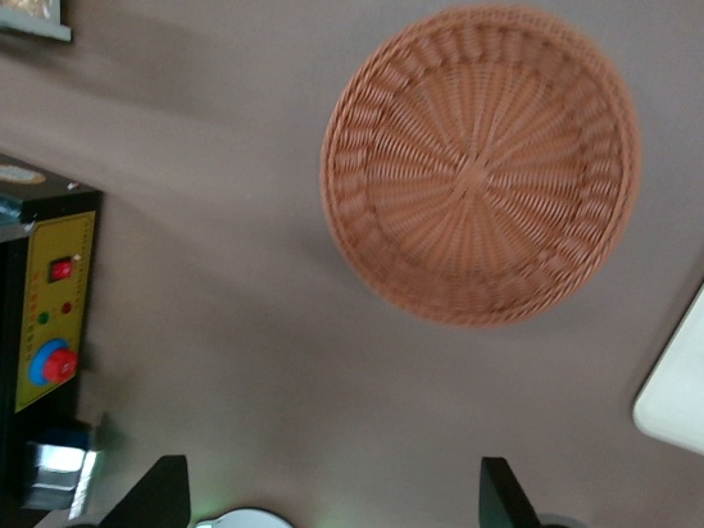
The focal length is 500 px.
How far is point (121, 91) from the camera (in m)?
0.543
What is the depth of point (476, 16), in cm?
42.1
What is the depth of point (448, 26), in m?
0.429
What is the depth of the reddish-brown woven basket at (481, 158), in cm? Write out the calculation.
True size: about 28.8 cm
Opposite edges: (322, 165), (639, 165)
Apparent size = 639 - 322 = 317 px
Distance = focal length * true size / apparent size = 500 * 28.8 / 317 = 45.4 cm
